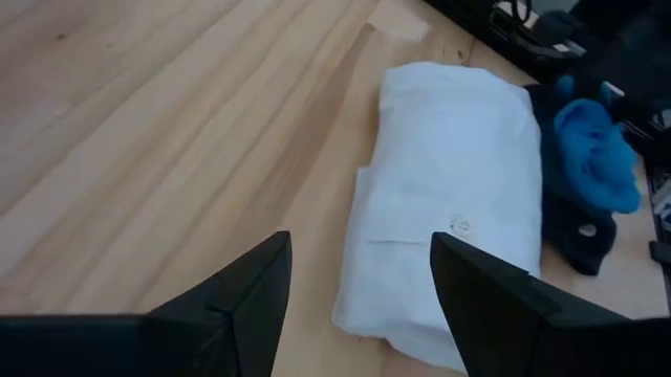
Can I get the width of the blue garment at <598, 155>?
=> Roughly 6.7 centimetres
